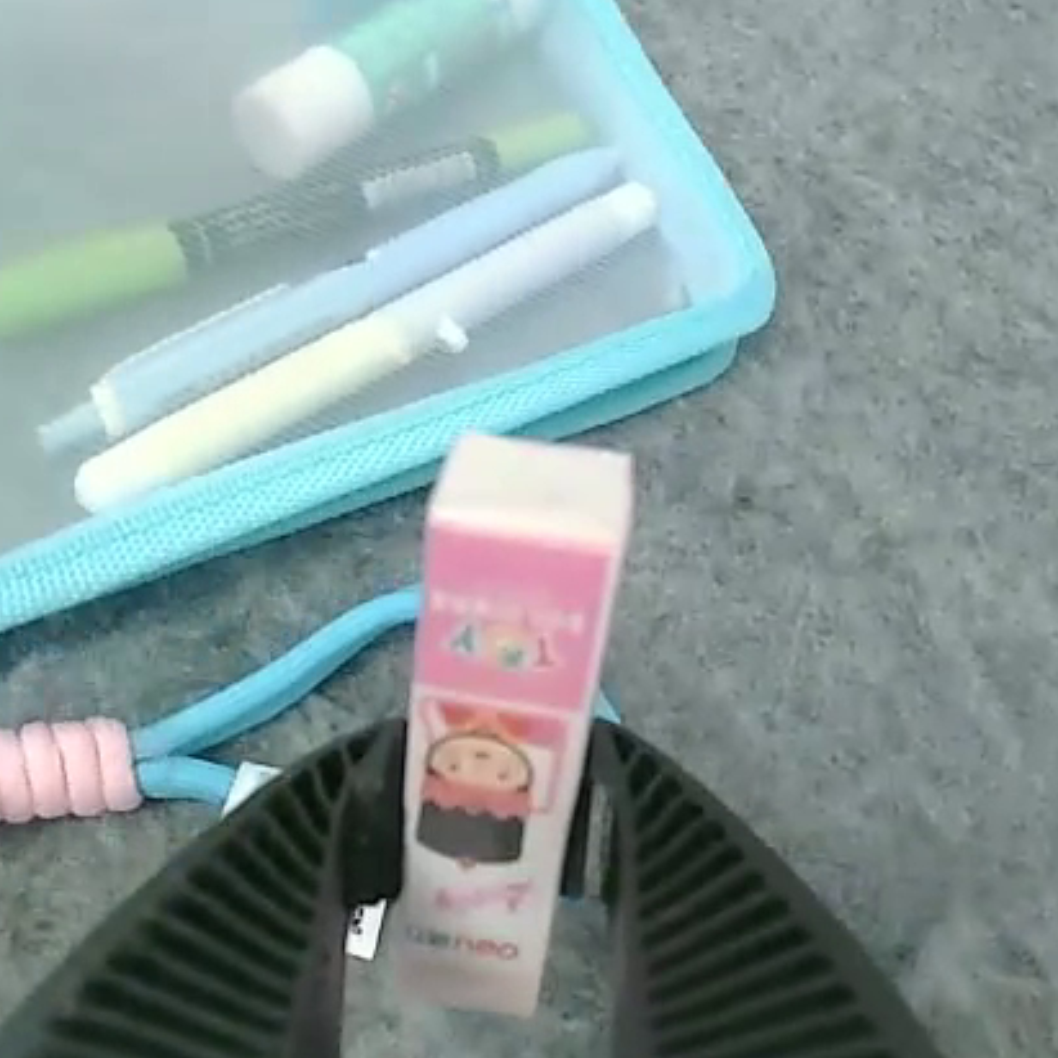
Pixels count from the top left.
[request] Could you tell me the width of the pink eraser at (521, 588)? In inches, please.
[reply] 0.7 in
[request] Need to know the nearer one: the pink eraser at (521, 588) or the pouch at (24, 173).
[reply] the pink eraser
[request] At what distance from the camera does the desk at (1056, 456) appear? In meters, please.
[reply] 0.277 m
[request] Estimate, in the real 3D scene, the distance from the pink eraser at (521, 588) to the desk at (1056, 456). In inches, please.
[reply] 8.4 in
